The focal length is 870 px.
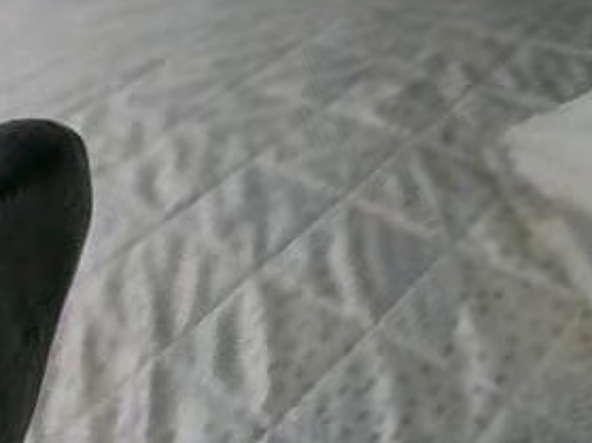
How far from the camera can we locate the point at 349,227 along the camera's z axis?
622mm

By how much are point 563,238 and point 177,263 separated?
0.263 m

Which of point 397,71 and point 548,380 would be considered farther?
point 397,71

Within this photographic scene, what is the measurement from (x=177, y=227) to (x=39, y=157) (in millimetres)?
557

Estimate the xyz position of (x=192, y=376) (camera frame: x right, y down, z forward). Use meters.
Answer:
(-0.063, 0.093, 0.542)

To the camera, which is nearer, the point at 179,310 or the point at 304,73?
the point at 179,310

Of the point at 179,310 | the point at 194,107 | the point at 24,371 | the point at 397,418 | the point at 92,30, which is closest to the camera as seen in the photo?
the point at 24,371

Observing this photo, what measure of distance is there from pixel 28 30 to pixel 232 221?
1.348 feet

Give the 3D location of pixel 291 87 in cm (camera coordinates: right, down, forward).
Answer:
(-0.4, -12.0, 76.6)

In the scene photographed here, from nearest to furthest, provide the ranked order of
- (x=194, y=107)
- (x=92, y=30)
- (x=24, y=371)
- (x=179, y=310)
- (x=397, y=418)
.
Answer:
(x=24, y=371) < (x=397, y=418) < (x=179, y=310) < (x=194, y=107) < (x=92, y=30)

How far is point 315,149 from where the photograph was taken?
2.278 feet

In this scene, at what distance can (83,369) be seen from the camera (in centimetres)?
55.5

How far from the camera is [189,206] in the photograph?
660 millimetres

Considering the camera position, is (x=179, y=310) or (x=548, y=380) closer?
(x=548, y=380)

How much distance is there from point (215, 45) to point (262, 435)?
1.462ft

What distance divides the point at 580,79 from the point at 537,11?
12.1 centimetres

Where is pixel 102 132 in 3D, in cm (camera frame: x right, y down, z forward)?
(-16.8, -7.8, 74.8)

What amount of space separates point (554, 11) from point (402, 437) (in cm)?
49.0

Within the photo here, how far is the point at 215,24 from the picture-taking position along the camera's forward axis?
2.852ft

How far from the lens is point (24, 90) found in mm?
816

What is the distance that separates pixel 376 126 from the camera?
710 mm

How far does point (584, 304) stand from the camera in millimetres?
548

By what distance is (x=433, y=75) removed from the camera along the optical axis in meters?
0.755
